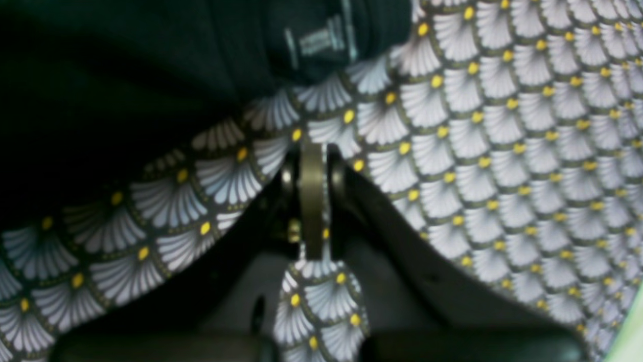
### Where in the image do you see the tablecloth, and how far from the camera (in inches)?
506,126, 7.0 in

